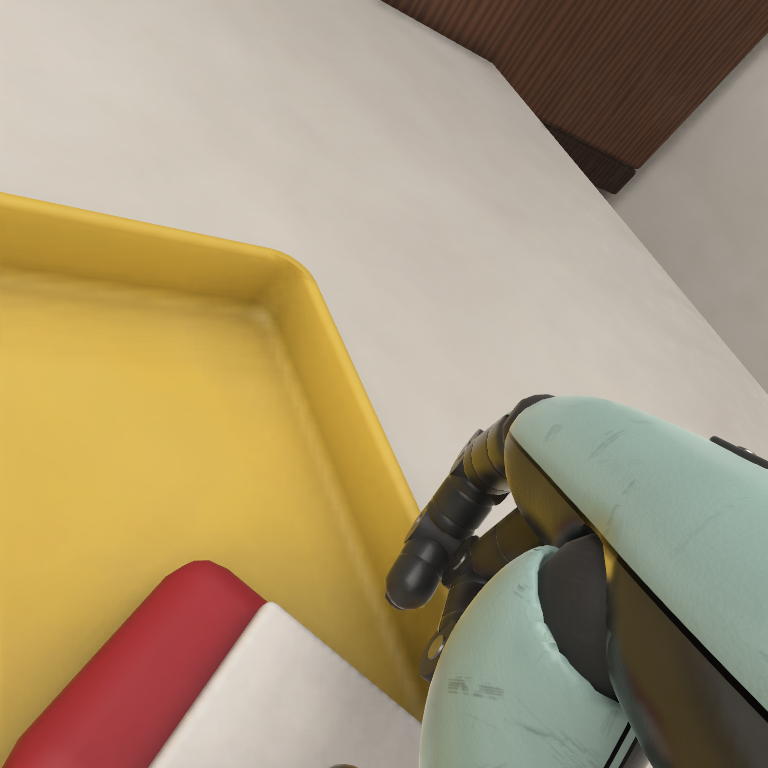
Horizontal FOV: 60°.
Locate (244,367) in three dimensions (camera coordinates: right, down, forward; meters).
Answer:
(-0.063, -0.007, 0.296)

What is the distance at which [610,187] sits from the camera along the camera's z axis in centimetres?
150.7

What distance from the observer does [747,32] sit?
1277 millimetres

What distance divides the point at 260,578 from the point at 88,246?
14.4 cm

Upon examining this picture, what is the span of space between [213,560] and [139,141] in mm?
267

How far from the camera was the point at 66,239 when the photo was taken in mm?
252

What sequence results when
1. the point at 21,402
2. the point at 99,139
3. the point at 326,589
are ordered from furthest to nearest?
the point at 99,139 > the point at 326,589 > the point at 21,402

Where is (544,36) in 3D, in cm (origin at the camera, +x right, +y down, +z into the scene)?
(26.9, -58.3, 110.4)

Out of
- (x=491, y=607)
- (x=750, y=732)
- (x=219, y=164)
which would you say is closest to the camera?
(x=750, y=732)

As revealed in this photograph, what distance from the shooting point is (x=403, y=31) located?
2.965 ft

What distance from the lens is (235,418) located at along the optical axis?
0.898 ft

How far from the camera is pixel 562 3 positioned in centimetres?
106.6

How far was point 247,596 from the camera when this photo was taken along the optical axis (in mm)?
195

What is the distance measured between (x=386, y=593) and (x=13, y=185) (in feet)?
0.84

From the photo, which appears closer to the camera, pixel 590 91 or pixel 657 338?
pixel 657 338

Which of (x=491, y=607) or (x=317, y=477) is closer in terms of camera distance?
(x=491, y=607)

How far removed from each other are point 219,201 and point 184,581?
0.857 feet

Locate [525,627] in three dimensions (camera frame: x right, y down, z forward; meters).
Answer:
(0.018, 0.031, 0.084)

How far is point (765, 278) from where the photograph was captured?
52.58 inches

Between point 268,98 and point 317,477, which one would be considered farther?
point 268,98

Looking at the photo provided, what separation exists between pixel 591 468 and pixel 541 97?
1.26 metres

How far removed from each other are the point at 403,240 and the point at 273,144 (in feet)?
0.38

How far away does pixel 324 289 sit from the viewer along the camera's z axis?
390 mm
